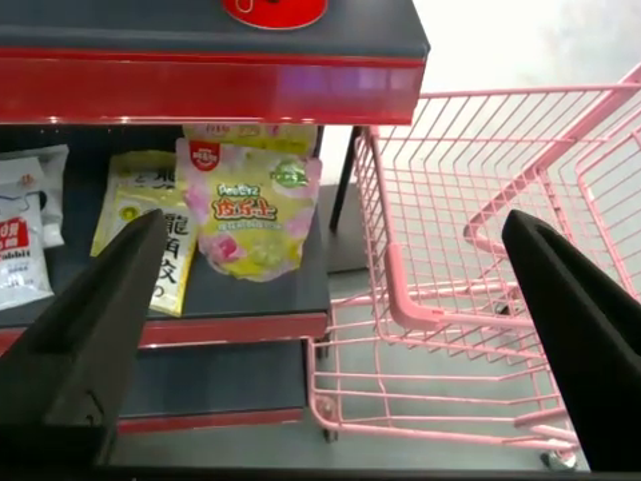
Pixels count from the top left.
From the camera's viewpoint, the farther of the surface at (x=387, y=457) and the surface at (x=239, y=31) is the surface at (x=387, y=457).
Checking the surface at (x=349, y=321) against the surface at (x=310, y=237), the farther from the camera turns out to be the surface at (x=349, y=321).
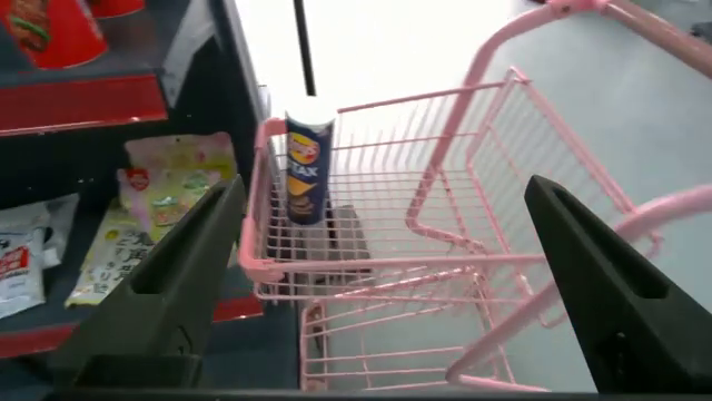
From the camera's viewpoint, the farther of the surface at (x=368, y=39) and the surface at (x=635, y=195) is the surface at (x=368, y=39).
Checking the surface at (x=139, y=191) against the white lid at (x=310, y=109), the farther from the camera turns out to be the surface at (x=139, y=191).
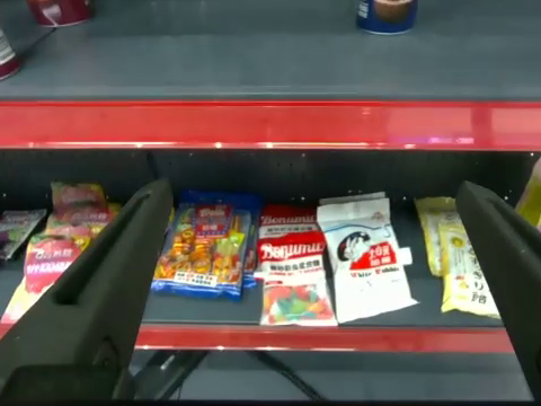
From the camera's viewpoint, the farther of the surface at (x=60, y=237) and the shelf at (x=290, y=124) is the surface at (x=60, y=237).
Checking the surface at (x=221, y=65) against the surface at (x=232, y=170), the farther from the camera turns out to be the surface at (x=232, y=170).
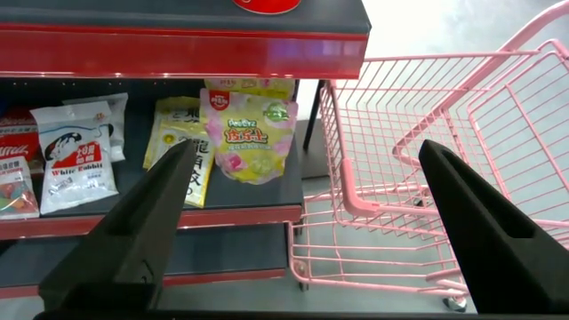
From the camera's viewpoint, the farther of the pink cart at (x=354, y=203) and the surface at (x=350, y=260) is the surface at (x=350, y=260).
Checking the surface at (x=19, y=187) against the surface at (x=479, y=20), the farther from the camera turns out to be the surface at (x=479, y=20).
